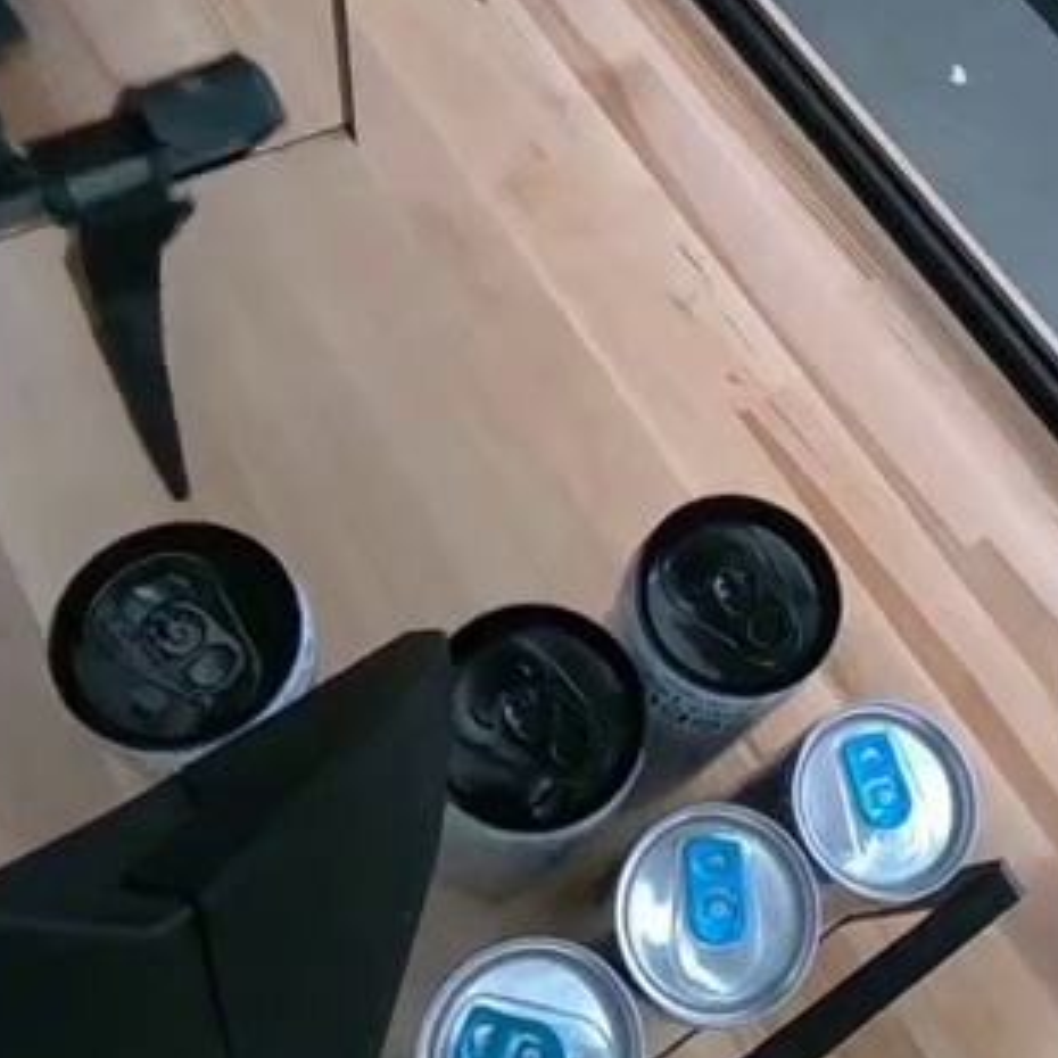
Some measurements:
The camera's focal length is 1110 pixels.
<question>Would someone who claims the lid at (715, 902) lies right of the image centre be mistaken?</question>
<answer>No</answer>
<question>To centre the lid in the photo, should the camera be panned right or left?</question>
<answer>Right</answer>
